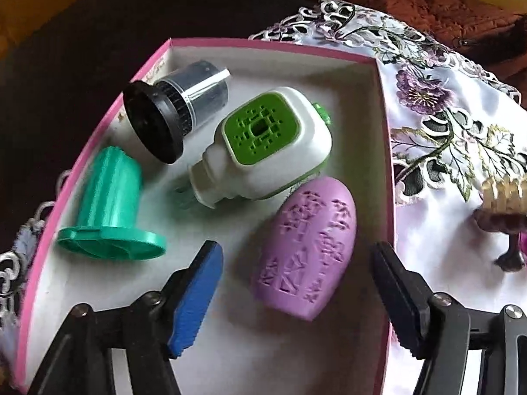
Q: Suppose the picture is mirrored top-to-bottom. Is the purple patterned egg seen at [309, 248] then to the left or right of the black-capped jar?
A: Right
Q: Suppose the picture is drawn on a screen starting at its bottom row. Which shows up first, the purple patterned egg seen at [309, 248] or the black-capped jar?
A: The purple patterned egg
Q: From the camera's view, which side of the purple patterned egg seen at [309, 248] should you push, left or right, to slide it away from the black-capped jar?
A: Left
